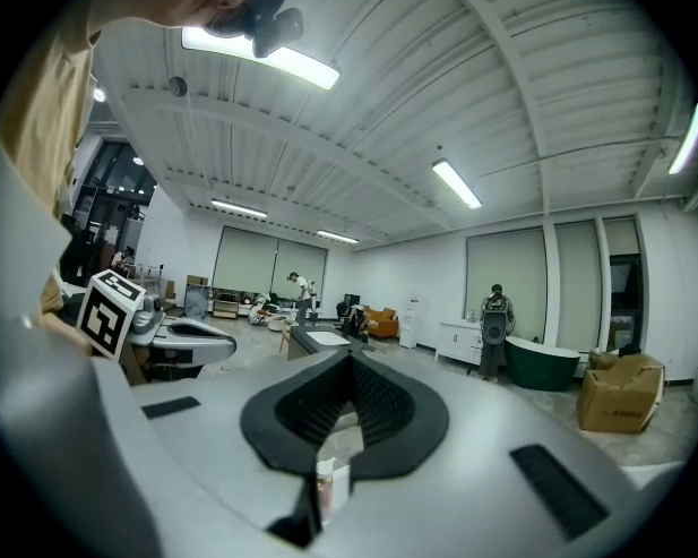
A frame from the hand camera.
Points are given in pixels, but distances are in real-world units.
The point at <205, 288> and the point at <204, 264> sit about 2.7 ft from each other.
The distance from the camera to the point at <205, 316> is 11.8 ft.
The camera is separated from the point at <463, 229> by 10.4 ft.
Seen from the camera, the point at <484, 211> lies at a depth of 8.3 ft.
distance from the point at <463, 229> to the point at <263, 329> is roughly 16.6 ft
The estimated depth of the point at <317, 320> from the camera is 17.8 ft.
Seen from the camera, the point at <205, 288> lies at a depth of 11.6 ft.
